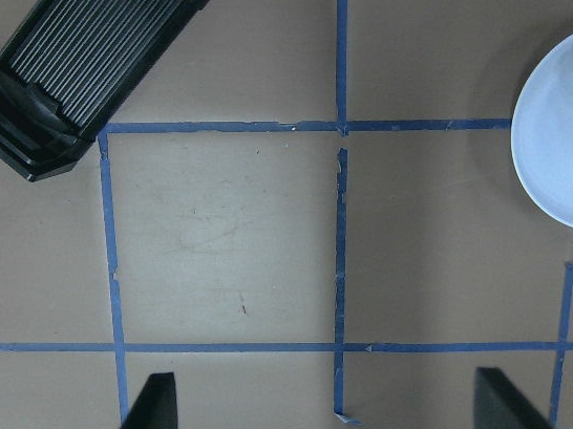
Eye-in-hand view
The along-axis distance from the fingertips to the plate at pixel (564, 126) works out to 33 cm.
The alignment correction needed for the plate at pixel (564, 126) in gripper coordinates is 26 cm to the right and 10 cm up.
